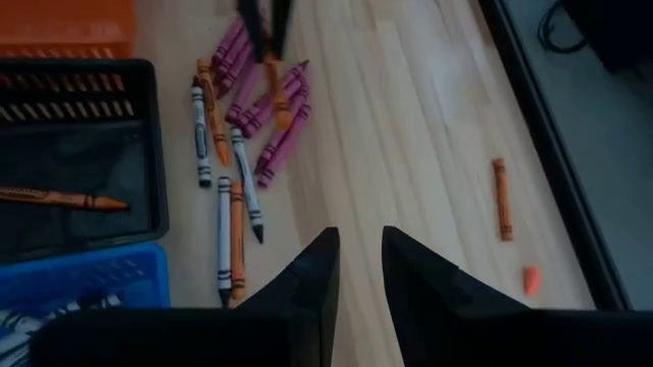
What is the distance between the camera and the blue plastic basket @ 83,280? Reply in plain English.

Close to 0.181 metres.

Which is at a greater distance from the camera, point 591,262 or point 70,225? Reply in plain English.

That's point 591,262.

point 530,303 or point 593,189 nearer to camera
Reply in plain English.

point 530,303

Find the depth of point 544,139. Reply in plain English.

Depth: 0.348 metres.

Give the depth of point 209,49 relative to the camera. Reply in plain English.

Depth: 0.275 metres.

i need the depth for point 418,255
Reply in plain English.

I'd say 0.083 metres.

